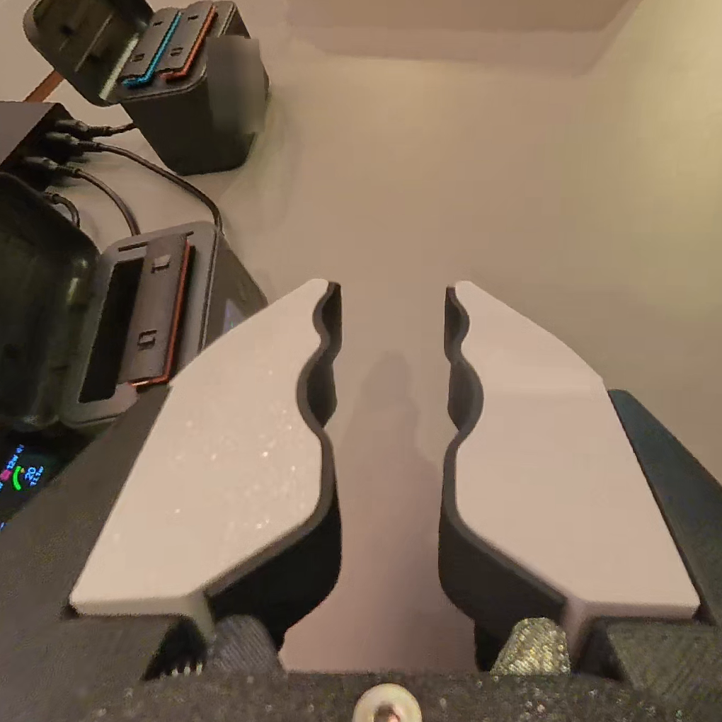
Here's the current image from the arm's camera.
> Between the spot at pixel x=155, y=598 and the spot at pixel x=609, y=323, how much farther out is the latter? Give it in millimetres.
Approx. 130 mm
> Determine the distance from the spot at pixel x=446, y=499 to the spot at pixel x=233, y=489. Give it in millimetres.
Approx. 28 mm
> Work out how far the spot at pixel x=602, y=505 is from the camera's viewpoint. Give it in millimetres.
Approx. 73 mm
